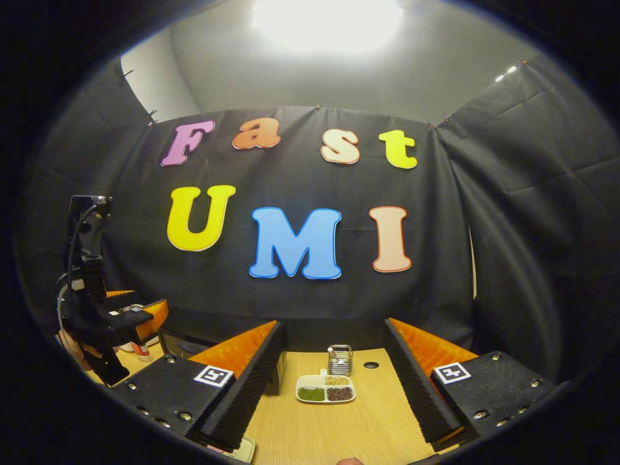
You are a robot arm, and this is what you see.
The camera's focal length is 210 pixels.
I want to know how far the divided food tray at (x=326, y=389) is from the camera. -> About 40.4 cm
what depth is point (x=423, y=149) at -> About 97.7 cm
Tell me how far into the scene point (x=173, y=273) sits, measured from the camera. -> About 75.2 cm
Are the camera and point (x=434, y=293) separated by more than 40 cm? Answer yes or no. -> Yes
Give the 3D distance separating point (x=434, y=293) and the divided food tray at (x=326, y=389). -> About 63.8 cm
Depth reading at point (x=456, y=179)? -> About 85.4 cm
